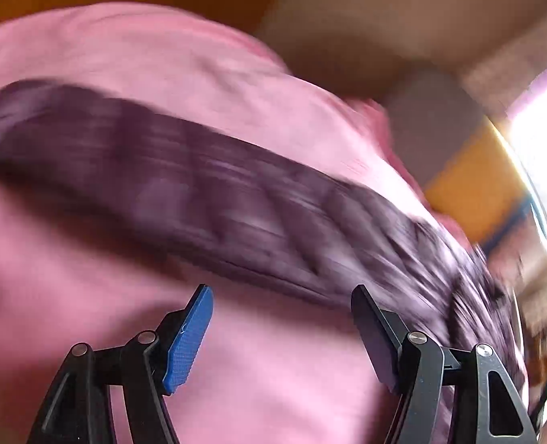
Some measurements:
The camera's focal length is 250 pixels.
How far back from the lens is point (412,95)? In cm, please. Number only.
77.6
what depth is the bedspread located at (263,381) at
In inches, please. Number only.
4.9
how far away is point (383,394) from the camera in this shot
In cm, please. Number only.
14.9
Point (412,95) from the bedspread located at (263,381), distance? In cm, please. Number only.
104.5
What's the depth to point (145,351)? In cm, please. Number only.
6.4
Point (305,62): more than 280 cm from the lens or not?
no
